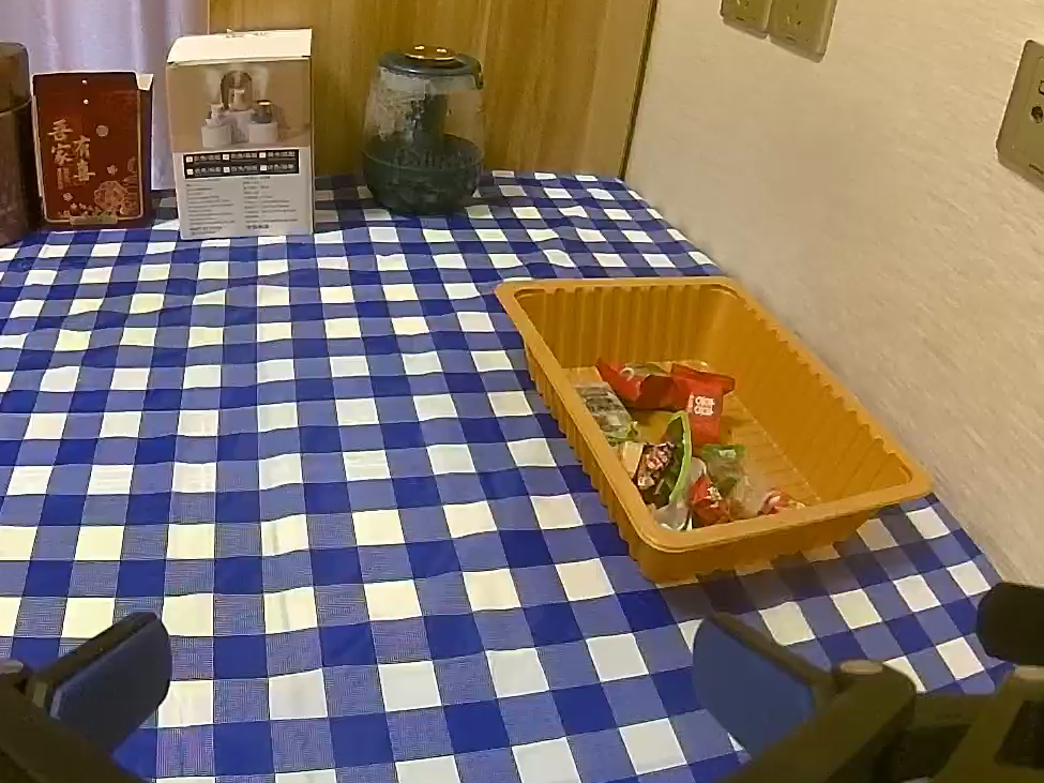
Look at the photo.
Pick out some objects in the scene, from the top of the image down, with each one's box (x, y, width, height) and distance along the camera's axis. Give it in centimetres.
white cardboard box: [164, 29, 150, 209], 68.7 cm
dark glass jar: [363, 45, 121, 169], 78.3 cm
orange plastic basket: [497, 277, 435, 306], 53.0 cm
wrapped candy: [596, 360, 83, 51], 55.5 cm
wrapped candy: [671, 363, 64, 84], 54.0 cm
wrapped candy: [577, 382, 60, 67], 53.8 cm
wrapped candy: [635, 413, 68, 116], 48.3 cm
wrapped candy: [687, 471, 46, 56], 47.1 cm
wrapped candy: [742, 486, 61, 31], 47.9 cm

